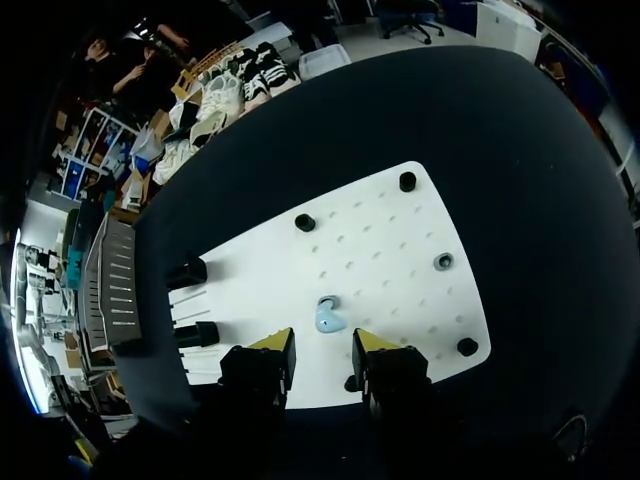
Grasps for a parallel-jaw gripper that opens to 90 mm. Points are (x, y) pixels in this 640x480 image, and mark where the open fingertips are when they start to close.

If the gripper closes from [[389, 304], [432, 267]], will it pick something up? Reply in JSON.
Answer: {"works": false, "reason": "misses"}

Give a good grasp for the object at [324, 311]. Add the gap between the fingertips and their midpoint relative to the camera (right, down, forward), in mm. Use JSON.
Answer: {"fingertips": [[314, 328], [354, 295]], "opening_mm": 36, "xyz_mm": [6, 40, 134]}

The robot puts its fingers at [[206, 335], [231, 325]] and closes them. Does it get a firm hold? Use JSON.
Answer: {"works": true}

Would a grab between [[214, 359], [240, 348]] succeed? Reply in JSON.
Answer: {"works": false, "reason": "slips"}

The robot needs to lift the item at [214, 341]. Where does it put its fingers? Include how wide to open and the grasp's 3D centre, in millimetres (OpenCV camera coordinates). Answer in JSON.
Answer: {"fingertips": [[210, 312], [230, 337]], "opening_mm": 32, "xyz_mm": [-92, 65, 161]}

